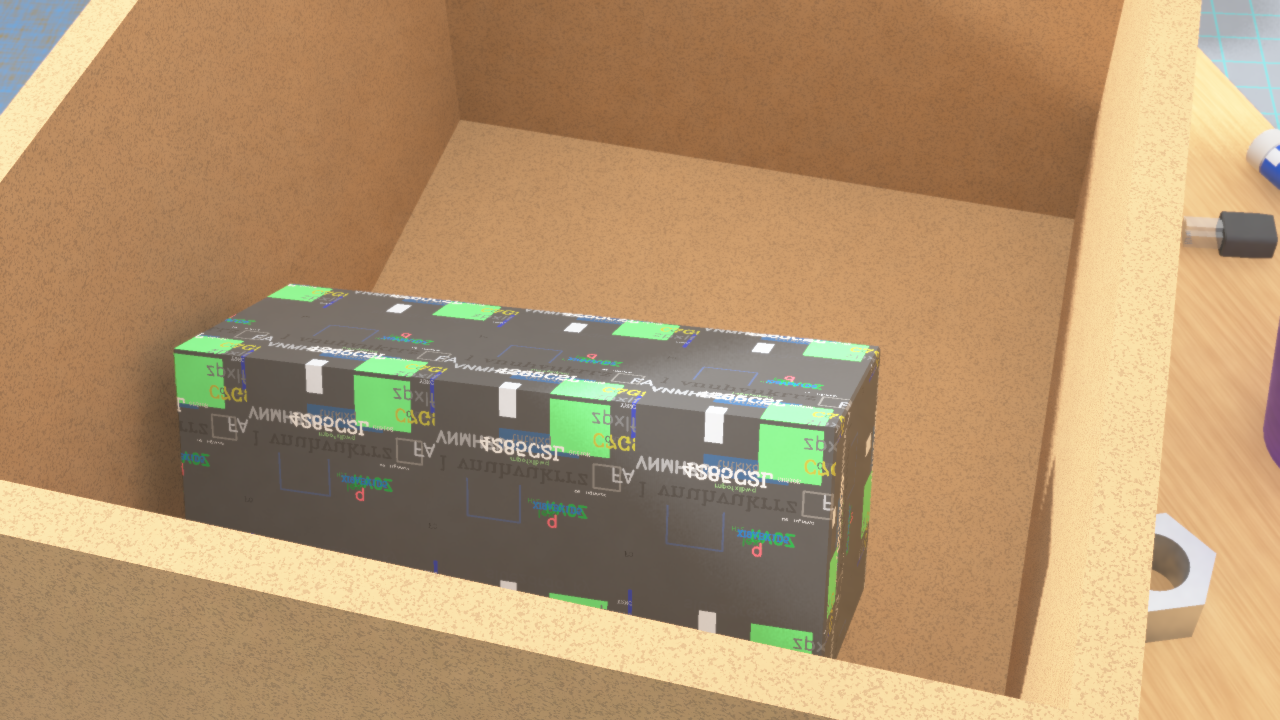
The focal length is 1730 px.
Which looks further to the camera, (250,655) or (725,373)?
(725,373)

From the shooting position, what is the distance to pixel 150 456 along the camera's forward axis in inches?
21.38

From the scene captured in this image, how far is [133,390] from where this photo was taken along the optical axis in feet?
1.720

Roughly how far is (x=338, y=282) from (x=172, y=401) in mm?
133

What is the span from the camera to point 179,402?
0.519m

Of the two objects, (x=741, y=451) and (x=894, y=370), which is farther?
(x=894, y=370)

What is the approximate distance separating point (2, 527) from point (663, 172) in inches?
17.08

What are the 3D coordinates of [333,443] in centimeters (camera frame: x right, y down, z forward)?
(-9.0, 2.5, 50.8)

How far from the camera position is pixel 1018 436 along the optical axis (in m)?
0.652

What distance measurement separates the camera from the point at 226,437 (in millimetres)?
518

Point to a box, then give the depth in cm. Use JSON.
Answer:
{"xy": [545, 454], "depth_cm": 48.9}

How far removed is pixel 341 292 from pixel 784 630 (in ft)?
0.631

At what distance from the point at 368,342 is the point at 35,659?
154mm

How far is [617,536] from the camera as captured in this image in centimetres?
49.0

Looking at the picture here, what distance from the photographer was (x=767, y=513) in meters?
0.475

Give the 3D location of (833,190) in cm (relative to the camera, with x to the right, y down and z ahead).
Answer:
(8.3, -7.3, 74.5)

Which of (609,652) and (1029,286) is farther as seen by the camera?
(1029,286)

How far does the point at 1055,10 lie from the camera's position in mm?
657
